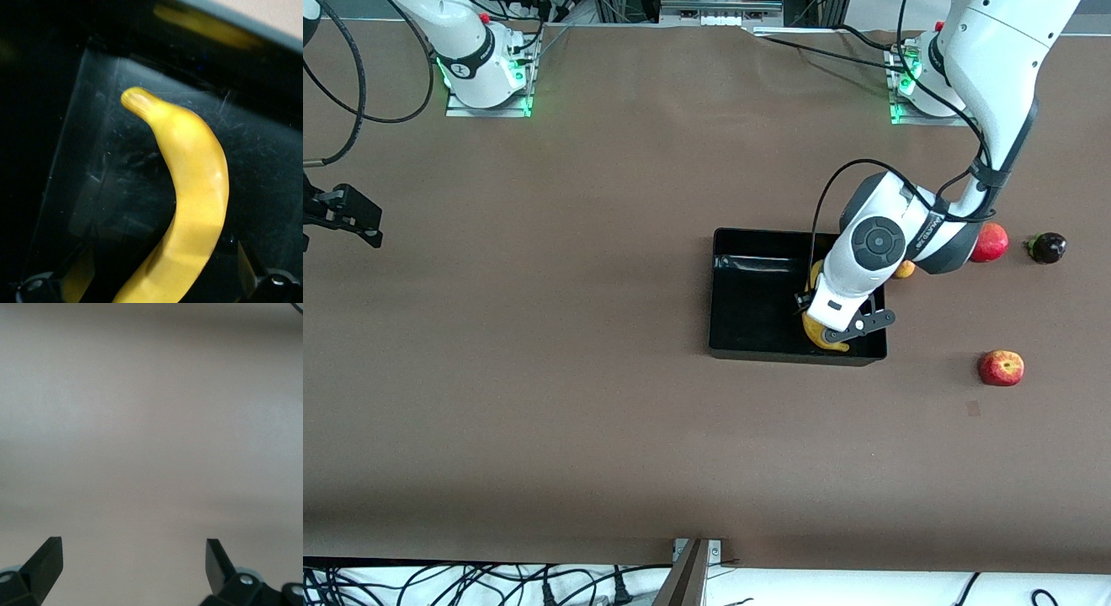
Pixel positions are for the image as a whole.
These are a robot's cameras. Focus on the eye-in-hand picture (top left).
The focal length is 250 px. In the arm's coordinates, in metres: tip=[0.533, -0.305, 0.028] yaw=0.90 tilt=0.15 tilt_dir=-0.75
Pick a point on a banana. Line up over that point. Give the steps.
Banana: at (190, 189)
Spot straight below the gripper: (167, 246)
Error right in the picture ≈ 0.016 m
Error up in the picture ≈ 0.042 m
Picture right, in the arm's axes = (cos(yaw), sin(yaw)) = (cos(0.90), sin(0.90)) = (0.622, 0.783)
Picture up, in the arm's axes = (-sin(yaw), cos(yaw)) = (-0.783, 0.622)
Move = error right × picture right + error up × picture up = 0.016 × (0.622, 0.783) + 0.042 × (-0.783, 0.622) = (-0.023, 0.039) m
Goal = tip + move = (0.533, -0.305) + (-0.023, 0.039) = (0.510, -0.266) m
Distance to move = √((-0.023)² + 0.039²) = 0.045 m
Lined up already (within 0.02 m)? 0.045 ≥ 0.02, so no
